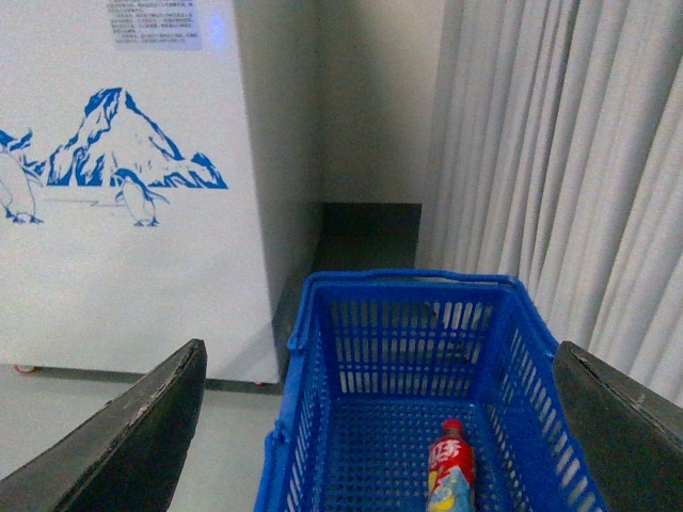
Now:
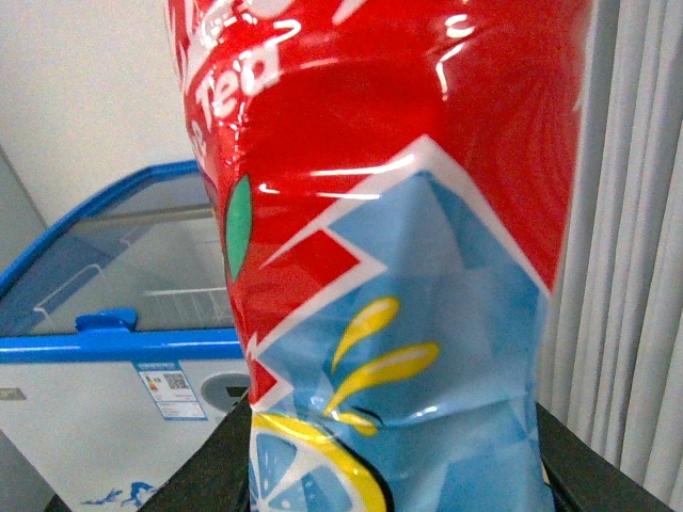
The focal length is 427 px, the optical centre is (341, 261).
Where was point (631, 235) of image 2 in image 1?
[593, 98]
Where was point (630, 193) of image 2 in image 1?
[599, 51]
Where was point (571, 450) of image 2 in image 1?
on the gripper
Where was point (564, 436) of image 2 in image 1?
on the gripper
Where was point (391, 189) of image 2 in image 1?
out of view
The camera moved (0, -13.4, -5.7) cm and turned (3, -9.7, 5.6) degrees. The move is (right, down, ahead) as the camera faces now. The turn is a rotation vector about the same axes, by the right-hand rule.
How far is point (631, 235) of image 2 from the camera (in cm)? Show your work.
Match in image 1: (593, 98)
Lens distortion: small
Without the rotation = (593, 98) rotated by (-3, 9.7, -5.6) degrees = (676, 75)
Disparity in y = 75 - 235 = -160 px
Pixels from centre = 75 - 261 = -186 px
Depth = (focal length · move down - pixels from centre · move ahead) / disparity = (427 · (-13.4) - (-186) · (-5.7)) / (-160) = (-5721.8 - 1060.2) / (-160) = -6782 / (-160) = 42.4 cm
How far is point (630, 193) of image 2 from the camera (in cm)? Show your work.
Match in image 1: (599, 51)
Lens distortion: small
Without the rotation = (599, 51) rotated by (-3, 9.7, -5.6) degrees = (676, 24)
Disparity in y = 24 - 193 = -169 px
Pixels from centre = 24 - 261 = -237 px
Depth = (focal length · move down - pixels from centre · move ahead) / disparity = (427 · (-13.4) - (-237) · (-5.7)) / (-169) = (-5721.8 - 1350.9) / (-169) = -7072.7 / (-169) = 41.9 cm
